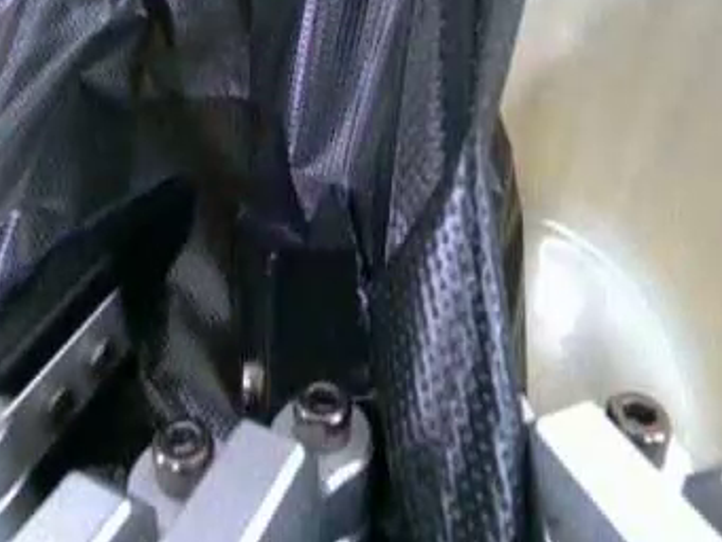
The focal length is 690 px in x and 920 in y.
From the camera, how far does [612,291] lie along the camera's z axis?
1.274 feet

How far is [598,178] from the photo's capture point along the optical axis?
401 mm

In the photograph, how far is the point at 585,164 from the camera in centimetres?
40.4

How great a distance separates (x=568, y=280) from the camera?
395 mm

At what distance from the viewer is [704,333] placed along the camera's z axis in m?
0.376

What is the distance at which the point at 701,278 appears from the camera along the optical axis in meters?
0.382

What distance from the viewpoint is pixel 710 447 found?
0.364m
